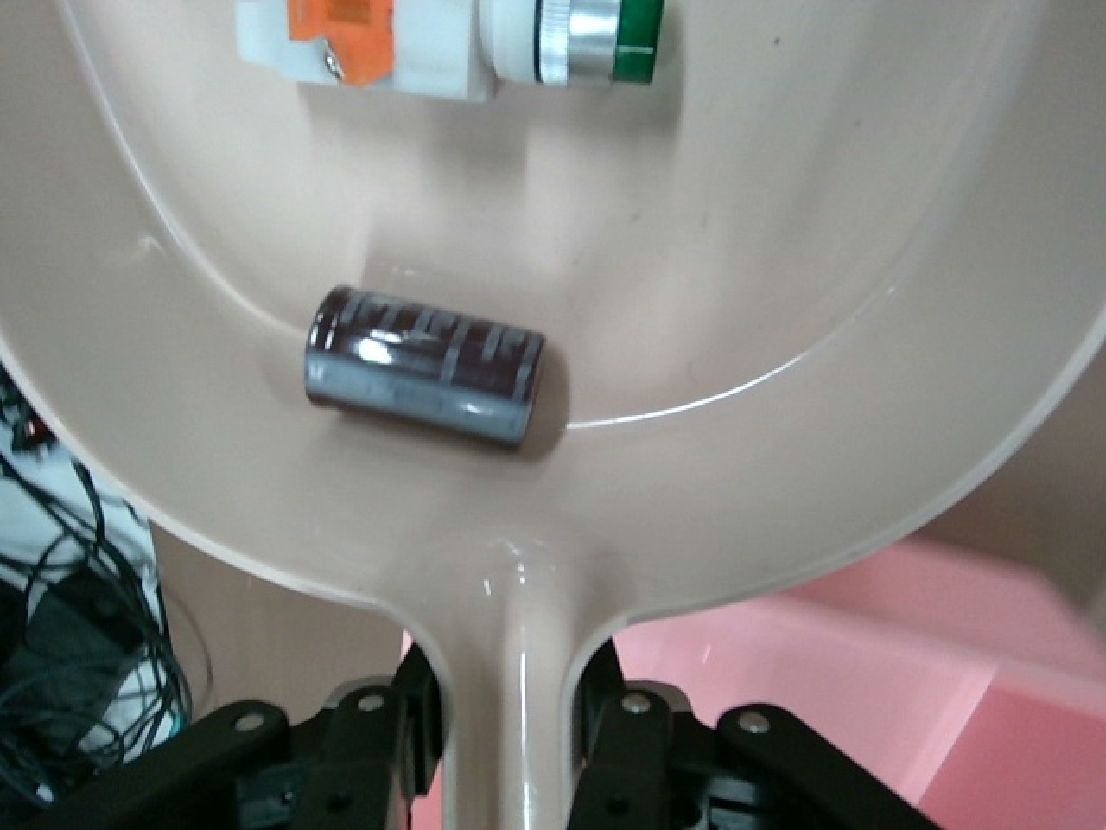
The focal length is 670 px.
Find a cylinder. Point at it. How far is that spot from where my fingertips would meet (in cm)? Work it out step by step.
Where the fingertips would meet: at (516, 675), depth ≈ 16.4 cm
Cylinder: at (425, 367), depth ≈ 14.9 cm
Ahead = object depth - fingertip depth = 14.9 - 16.4 = -1.5 cm
Right of the fingertips ≈ -1.9 cm
Down from the fingertips ≈ -7.4 cm
Distance = sqrt(ahead^2 + right^2 + down^2) = sqrt((-1.5)^2 + (-1.9)^2 + (-7.4)^2) = 7.8 cm
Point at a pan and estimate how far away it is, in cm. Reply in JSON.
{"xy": [778, 225], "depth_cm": 14.6}
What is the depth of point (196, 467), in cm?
12.9
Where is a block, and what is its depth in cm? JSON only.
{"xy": [450, 35], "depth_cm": 12.9}
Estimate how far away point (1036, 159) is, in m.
0.120
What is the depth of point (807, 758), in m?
0.101
